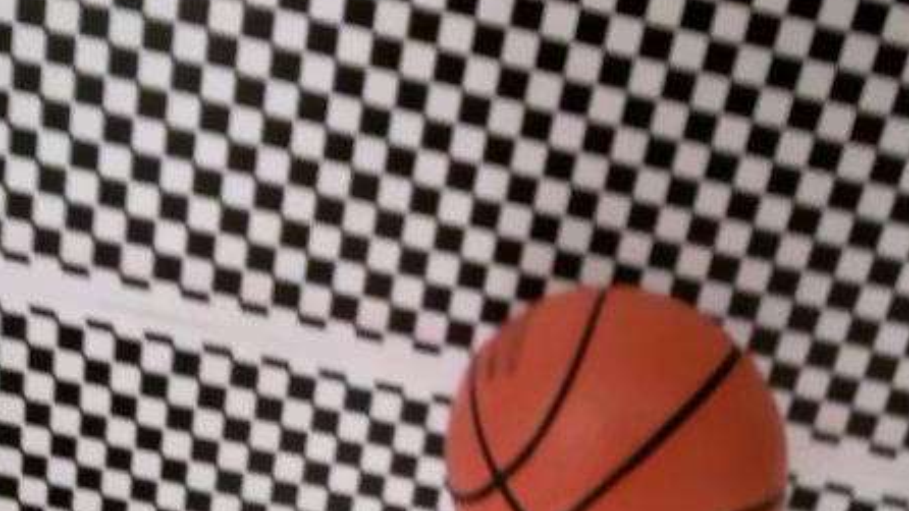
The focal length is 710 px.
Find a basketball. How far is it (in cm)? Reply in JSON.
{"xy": [616, 450], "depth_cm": 11.1}
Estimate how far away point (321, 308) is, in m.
0.164
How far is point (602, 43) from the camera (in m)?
0.149
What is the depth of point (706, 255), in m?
0.162
